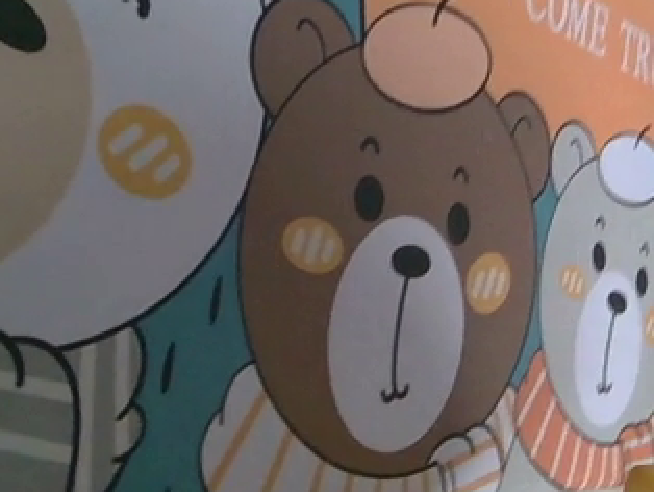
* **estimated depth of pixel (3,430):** 6 centimeters
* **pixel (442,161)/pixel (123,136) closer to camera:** pixel (123,136)
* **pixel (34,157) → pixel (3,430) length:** 2 centimeters
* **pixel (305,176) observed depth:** 8 centimeters
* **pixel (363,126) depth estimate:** 9 centimeters
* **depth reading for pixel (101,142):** 7 centimeters
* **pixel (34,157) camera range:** 6 centimeters
